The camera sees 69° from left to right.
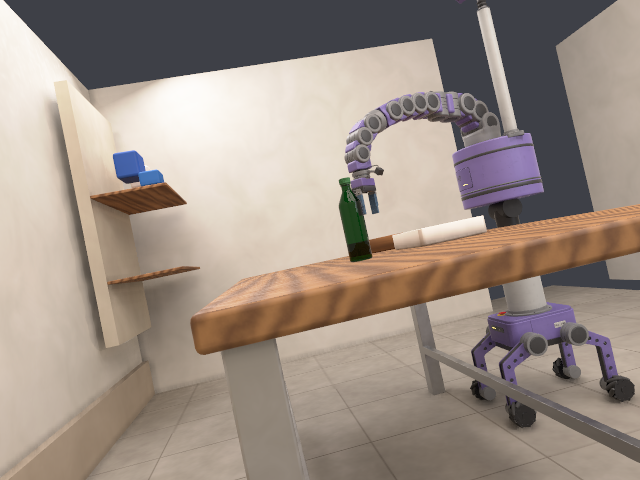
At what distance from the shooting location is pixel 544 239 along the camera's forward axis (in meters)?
0.610

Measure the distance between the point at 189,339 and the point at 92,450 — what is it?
4.939 ft

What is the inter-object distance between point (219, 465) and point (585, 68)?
4.565 m

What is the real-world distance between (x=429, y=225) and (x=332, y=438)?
253.6cm

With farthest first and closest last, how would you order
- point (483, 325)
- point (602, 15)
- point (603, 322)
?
point (602, 15) > point (483, 325) > point (603, 322)

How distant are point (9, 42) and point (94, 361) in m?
1.881

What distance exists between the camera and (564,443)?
5.434ft

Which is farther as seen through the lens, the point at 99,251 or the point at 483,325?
the point at 483,325

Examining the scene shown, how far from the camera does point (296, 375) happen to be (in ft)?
11.319

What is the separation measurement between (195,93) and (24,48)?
1.447 m

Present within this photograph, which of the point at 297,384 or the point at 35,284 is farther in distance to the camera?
the point at 297,384

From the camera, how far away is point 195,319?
54.4 centimetres

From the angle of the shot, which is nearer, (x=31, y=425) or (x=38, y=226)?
(x=31, y=425)

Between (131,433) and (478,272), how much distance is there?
2907 millimetres

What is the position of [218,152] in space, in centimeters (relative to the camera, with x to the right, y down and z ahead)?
(-87.9, -75.8, 403.3)

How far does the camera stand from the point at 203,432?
261.1 centimetres

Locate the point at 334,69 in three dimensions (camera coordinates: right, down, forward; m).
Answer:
(0.131, -1.545, 4.219)

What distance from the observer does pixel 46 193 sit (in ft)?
8.680

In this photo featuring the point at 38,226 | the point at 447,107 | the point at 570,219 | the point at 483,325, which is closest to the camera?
the point at 570,219

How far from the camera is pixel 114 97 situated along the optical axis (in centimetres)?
394.3

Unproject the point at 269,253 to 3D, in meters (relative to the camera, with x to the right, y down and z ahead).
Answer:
(-0.438, 0.117, 4.040)

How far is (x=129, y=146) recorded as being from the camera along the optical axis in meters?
3.935

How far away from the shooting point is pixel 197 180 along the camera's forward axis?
13.105ft
